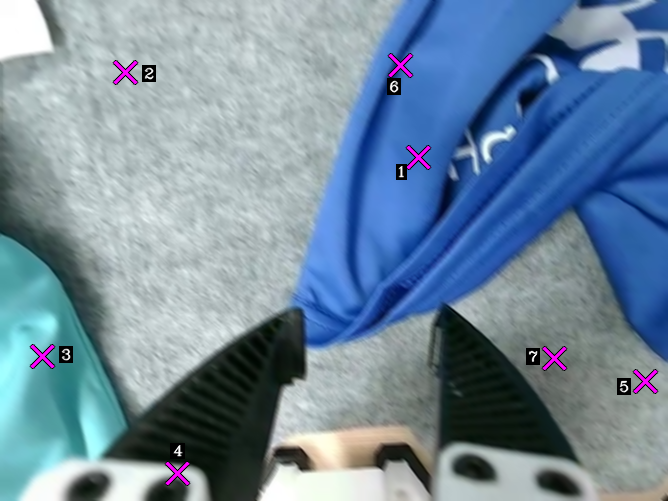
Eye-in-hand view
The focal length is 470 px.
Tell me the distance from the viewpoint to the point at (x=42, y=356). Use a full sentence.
The range from the camera to the point at (x=42, y=356) is 18.7 centimetres.
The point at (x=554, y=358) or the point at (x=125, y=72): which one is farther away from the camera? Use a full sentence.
Of the point at (x=554, y=358) and the point at (x=125, y=72), the one sitting further away is the point at (x=554, y=358).
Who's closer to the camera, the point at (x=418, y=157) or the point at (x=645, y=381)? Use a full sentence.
Comparing the point at (x=418, y=157) with the point at (x=645, y=381), the nearer to the camera is the point at (x=418, y=157).
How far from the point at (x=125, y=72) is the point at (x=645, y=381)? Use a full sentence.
The vector from the point at (x=645, y=381) to the point at (x=125, y=72) has a length of 26.4 centimetres.
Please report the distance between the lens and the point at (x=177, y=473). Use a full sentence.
The estimated depth of the point at (x=177, y=473) from the camera is 7.3 centimetres.
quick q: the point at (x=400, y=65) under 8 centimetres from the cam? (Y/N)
N.
